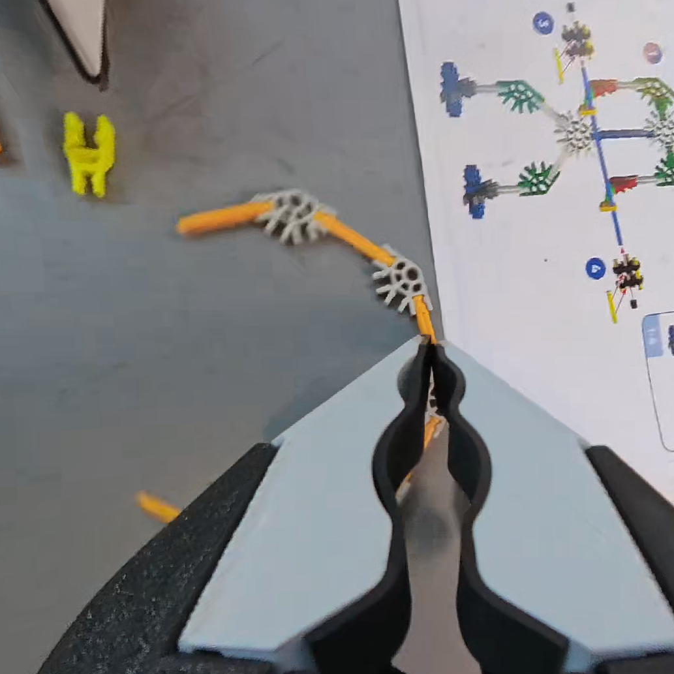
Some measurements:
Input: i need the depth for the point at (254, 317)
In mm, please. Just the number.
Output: 157
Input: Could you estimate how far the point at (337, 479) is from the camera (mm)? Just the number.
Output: 88
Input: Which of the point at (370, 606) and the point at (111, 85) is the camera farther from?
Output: point at (111, 85)
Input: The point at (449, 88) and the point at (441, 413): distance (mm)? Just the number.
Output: 102
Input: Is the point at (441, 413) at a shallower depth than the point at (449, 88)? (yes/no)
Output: yes
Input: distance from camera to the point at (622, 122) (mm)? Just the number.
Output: 166
